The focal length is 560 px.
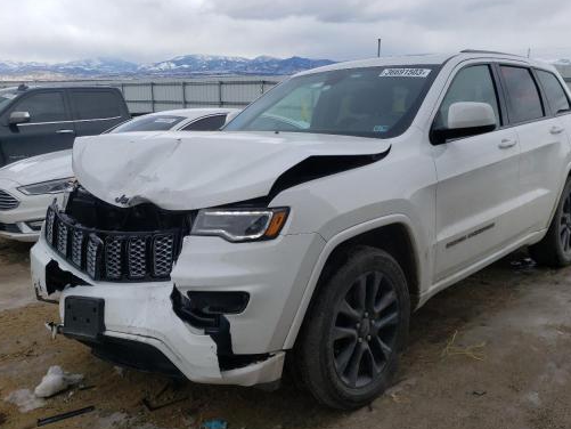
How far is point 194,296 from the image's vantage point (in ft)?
7.80

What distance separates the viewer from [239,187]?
2413mm

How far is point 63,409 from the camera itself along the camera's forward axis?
307 cm

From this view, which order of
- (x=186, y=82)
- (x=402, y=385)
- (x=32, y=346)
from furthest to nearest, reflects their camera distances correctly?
(x=186, y=82) → (x=32, y=346) → (x=402, y=385)

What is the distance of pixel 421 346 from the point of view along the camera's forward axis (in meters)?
3.71

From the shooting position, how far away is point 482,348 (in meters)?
3.64

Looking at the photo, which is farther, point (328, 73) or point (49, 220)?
point (328, 73)

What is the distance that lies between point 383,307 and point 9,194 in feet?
15.0

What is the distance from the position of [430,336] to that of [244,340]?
6.34 ft

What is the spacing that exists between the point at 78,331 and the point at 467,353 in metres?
2.37

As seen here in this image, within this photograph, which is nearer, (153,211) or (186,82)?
(153,211)

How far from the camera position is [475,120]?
10.6ft

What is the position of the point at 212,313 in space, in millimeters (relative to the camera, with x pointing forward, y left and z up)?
(2388, 310, -421)

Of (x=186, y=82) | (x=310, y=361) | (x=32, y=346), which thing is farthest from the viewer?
(x=186, y=82)

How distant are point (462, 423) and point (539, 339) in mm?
1279

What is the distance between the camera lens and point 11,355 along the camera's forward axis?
3762mm

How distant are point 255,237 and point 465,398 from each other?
5.18ft

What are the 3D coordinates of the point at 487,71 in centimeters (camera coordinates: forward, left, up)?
(405, -147, 104)

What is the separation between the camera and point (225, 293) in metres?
2.35

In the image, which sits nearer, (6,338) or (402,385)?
(402,385)

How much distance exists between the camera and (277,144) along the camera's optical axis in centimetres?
270

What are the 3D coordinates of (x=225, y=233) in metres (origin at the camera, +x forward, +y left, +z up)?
(2.38, 0.25, -0.08)

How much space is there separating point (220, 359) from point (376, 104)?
76.1 inches
